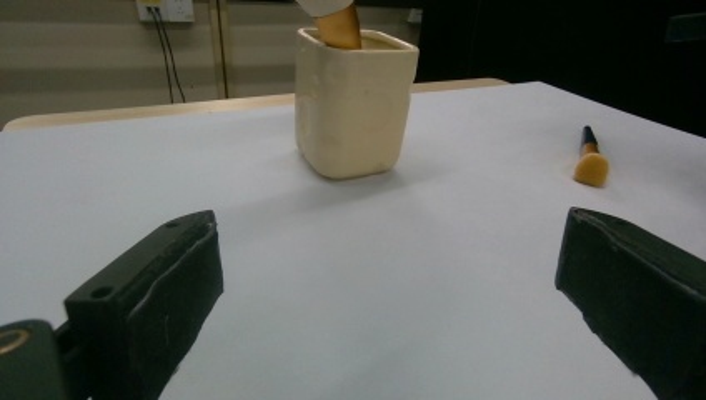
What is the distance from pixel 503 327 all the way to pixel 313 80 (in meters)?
0.211

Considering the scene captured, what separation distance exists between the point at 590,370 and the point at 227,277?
203 mm

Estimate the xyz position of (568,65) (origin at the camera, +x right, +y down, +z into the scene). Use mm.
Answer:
(688, -429, 1146)

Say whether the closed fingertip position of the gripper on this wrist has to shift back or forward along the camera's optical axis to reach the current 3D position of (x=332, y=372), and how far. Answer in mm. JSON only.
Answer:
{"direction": "forward", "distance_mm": 58}

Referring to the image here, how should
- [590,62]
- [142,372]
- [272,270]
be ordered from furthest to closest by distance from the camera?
[590,62] → [272,270] → [142,372]

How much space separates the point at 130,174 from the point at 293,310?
19.6 centimetres

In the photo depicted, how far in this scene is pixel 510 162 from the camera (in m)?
0.381

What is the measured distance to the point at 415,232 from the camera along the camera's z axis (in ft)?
0.875

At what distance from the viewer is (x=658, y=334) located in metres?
0.062

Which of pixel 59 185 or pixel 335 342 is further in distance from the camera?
pixel 59 185

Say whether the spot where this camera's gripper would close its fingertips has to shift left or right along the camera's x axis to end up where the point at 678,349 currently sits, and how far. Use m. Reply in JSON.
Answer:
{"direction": "right", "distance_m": 0.044}

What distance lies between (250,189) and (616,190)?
347mm

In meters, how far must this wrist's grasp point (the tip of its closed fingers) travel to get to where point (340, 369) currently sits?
0.096

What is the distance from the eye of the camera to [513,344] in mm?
194

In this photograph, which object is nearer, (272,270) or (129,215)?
(272,270)

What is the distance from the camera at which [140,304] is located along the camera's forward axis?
0.063m

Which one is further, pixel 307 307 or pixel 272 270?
pixel 272 270

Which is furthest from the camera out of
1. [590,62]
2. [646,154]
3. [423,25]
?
[423,25]

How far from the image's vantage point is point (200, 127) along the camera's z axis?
1.244 feet

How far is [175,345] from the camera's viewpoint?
74 millimetres

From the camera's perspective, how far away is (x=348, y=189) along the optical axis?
12.10 inches

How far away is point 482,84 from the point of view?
2.312 ft

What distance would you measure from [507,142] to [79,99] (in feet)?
4.466

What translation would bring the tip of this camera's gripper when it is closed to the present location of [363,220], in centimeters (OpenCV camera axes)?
(-0.2, 0.8, 15.9)

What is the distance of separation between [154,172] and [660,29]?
1.209 m

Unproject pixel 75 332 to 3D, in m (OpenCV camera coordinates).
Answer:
(-0.046, 0.022, 0.059)

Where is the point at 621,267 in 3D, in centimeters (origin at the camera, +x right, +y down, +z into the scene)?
(5.2, 1.3, 6.9)
